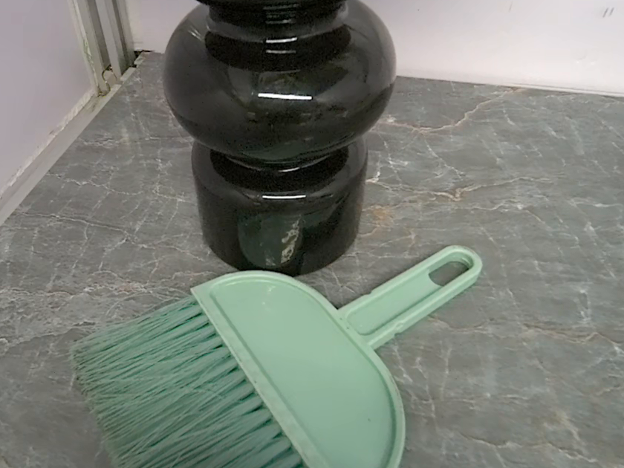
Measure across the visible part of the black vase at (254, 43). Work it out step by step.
Real size ≈ 10.1 cm
Edges: (167, 43), (393, 43)
Size in the image = 393 − 167 = 226 px
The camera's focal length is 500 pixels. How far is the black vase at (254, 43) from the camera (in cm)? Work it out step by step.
Depth = focal length × real size / size in the image = 500 × 10.1 / 226 = 22.3 cm
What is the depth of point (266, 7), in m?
0.196
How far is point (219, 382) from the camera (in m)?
0.219
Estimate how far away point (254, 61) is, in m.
0.206
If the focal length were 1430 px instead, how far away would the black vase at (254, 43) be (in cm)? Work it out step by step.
Depth = focal length × real size / size in the image = 1430 × 10.1 / 226 = 63.9 cm
